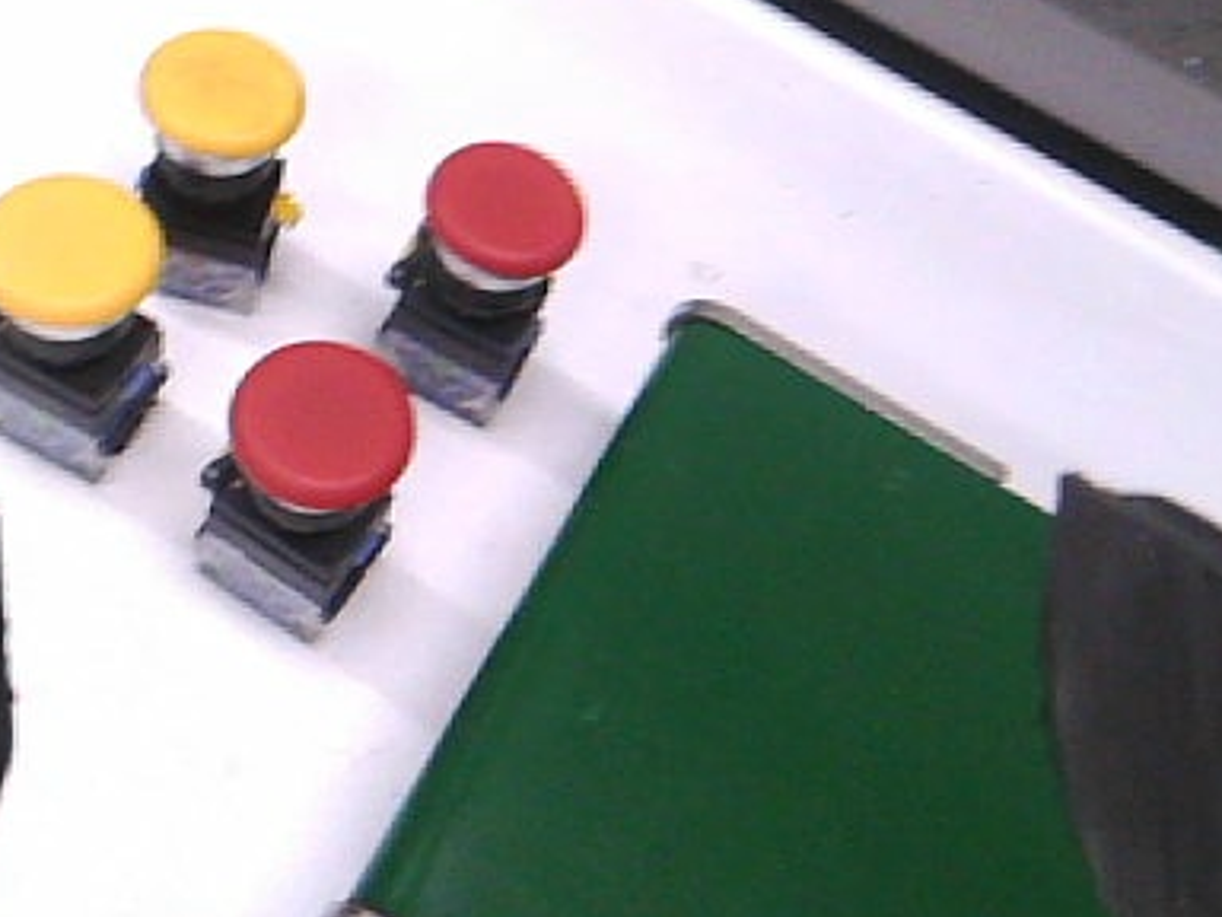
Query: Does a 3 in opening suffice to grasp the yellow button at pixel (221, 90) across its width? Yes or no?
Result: yes
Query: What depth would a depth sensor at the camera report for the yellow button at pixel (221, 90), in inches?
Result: 14.0 in from the camera.
